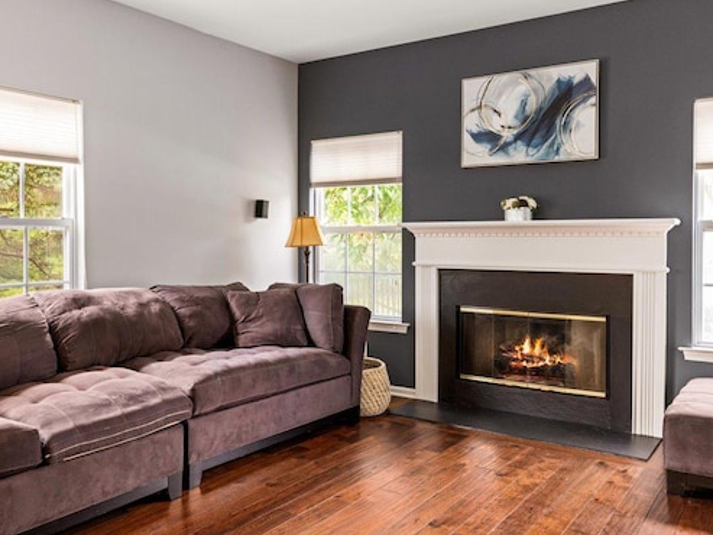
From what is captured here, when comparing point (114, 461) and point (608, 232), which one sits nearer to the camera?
point (114, 461)

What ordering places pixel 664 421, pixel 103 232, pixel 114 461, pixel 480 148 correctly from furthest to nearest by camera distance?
1. pixel 480 148
2. pixel 103 232
3. pixel 664 421
4. pixel 114 461

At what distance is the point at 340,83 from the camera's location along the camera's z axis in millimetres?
5400

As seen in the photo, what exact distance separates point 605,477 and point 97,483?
2.41 metres

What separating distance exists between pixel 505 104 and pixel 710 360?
2070 millimetres

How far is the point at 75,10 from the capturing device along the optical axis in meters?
3.84

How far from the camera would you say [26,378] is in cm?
305

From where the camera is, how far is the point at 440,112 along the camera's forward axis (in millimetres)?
4920

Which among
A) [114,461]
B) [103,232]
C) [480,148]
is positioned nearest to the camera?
[114,461]

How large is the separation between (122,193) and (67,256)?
1.75ft

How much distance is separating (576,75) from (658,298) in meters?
1.51

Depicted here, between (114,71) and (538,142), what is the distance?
2.81m

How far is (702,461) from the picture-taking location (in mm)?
3117

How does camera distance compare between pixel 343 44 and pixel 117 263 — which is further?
pixel 343 44

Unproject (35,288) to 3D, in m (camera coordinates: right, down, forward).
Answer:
(-1.88, 0.12, 3.77)

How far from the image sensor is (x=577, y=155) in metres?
4.36

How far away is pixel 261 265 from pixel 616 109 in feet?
9.22

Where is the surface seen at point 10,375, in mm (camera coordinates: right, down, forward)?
(-1593, 497, 2970)

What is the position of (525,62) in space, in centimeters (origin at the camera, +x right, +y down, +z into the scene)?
(116, -141, 457)

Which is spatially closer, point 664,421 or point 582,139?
point 664,421

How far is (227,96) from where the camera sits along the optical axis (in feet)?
16.2

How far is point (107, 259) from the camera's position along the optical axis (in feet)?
13.3

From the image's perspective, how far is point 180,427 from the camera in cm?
305
